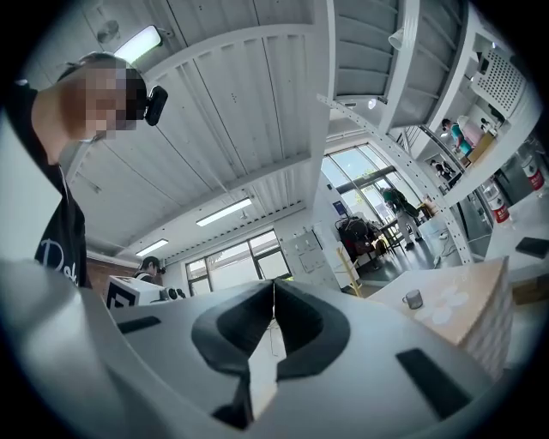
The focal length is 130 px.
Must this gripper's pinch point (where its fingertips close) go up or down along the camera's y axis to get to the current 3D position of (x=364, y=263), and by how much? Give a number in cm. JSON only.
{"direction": "down", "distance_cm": 113.6}

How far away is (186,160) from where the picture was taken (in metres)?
1.611

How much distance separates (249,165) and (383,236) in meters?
3.942

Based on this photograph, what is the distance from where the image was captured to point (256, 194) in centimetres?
295.3

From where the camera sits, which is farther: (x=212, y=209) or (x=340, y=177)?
(x=340, y=177)

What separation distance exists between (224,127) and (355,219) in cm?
329.5

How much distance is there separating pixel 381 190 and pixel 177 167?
183.17 inches

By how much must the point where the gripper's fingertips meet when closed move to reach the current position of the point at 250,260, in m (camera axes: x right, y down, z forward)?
(-0.713, 1.297, 3.808)

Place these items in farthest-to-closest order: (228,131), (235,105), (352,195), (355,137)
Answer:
(355,137)
(352,195)
(228,131)
(235,105)

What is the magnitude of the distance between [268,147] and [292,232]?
2.503m

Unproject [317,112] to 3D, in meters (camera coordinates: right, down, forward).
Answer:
(0.637, -1.489, 1.486)

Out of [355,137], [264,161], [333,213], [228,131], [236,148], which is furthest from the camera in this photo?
[355,137]

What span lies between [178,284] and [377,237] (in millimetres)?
6370

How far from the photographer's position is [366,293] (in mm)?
1723

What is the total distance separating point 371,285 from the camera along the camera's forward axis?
6.275 ft

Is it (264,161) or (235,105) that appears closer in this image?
(235,105)

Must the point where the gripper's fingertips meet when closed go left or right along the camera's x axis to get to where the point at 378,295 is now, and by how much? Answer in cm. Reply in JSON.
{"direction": "right", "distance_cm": 58.4}

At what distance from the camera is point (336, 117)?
171.54 inches

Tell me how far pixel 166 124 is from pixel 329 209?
4.233 metres

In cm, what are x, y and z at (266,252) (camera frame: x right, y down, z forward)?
(-20.9, 111.0, 398.4)

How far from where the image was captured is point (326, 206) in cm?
394.6

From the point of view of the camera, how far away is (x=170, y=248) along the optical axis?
3450 mm

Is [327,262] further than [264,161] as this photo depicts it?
Yes

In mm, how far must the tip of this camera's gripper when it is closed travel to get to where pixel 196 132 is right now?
1959

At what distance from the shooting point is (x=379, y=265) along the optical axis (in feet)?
8.211

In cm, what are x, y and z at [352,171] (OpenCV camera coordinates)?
(331.5, -188.6, 469.8)

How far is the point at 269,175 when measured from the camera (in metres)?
2.281
